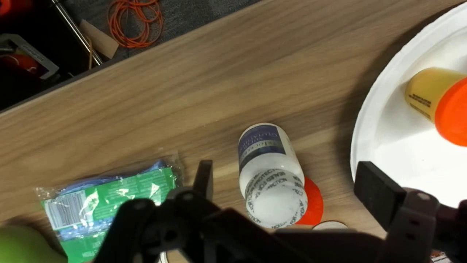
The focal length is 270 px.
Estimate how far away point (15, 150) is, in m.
0.246
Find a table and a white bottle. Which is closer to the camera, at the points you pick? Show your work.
Table: pixel (164, 109), depth ~ 22.9 cm
White bottle: pixel (268, 167), depth ~ 17.6 cm
Compare the depths: 17.6 < 22.9
Closer to the camera: white bottle
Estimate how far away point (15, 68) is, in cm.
103.1
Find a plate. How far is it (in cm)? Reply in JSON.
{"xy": [396, 160], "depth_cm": 25.3}
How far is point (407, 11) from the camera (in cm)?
19.6
